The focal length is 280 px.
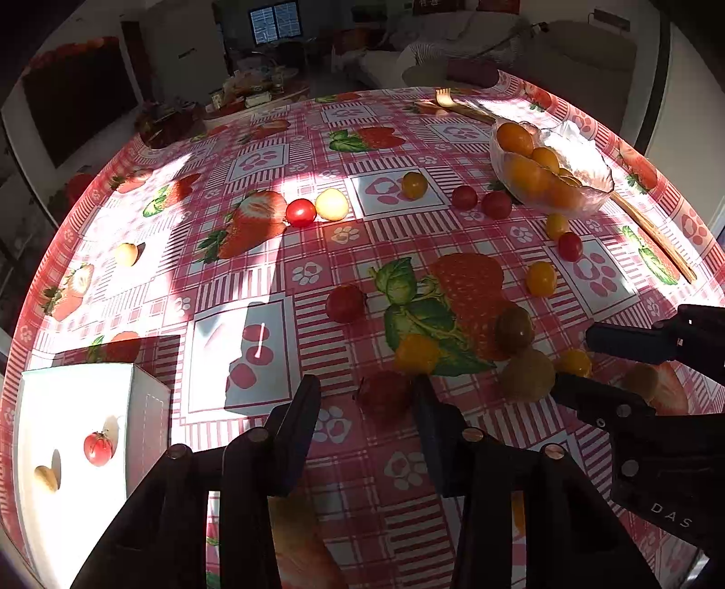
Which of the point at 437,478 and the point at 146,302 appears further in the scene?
the point at 146,302

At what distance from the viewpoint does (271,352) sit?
0.466ft

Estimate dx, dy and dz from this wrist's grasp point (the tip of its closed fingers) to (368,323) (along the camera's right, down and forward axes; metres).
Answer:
(0.002, -0.028, 0.017)

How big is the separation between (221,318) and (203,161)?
11.72 inches

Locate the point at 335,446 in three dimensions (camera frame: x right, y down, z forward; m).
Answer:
(-0.013, 0.061, 0.114)

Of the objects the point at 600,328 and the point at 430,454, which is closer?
the point at 430,454

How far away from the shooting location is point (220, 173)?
0.271m

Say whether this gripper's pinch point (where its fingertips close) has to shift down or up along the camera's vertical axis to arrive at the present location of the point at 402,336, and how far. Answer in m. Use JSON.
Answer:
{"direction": "up", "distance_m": 0.021}

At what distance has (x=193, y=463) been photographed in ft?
0.207

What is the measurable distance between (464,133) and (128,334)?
40.8 centimetres

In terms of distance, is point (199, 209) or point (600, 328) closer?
point (600, 328)

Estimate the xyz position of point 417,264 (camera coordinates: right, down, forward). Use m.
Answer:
(0.032, -0.027, 0.167)

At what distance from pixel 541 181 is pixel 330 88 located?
3002 millimetres

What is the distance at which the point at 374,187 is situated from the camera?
0.218 meters

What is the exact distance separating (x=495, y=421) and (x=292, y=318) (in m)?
0.119

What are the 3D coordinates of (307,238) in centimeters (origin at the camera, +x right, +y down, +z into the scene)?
(-4.0, -5.0, 18.8)

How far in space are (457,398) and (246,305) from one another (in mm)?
130

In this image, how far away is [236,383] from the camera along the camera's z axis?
133 mm

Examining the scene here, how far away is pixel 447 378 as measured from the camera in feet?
0.418

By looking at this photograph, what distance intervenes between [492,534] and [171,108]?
13.453 ft

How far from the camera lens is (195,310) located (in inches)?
6.39

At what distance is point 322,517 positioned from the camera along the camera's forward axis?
0.096m

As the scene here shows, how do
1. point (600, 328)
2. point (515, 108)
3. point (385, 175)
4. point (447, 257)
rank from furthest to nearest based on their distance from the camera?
point (515, 108), point (385, 175), point (447, 257), point (600, 328)

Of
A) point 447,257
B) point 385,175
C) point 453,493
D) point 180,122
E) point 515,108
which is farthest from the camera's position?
point 180,122

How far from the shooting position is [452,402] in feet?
0.397

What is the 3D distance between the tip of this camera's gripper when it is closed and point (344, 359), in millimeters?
16

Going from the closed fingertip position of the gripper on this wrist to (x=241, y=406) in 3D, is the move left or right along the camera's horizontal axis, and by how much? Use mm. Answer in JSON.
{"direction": "left", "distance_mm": 62}
